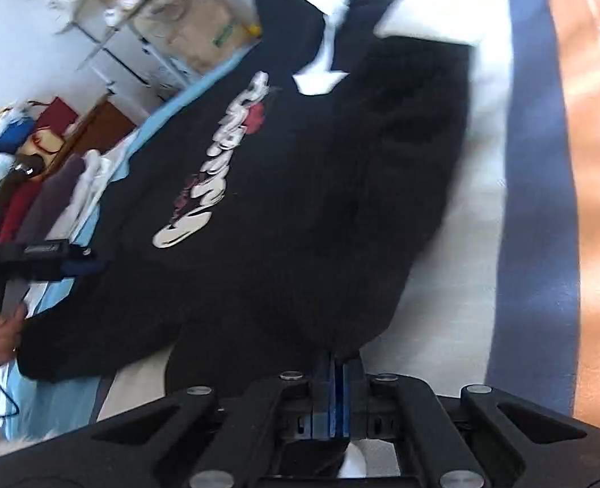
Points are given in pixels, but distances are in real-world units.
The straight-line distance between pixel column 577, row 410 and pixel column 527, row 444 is seven centimetres.
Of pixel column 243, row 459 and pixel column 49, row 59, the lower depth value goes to pixel column 243, row 459.
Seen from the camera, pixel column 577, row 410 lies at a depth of eleven centimetres.
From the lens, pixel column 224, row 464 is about six centimetres away.
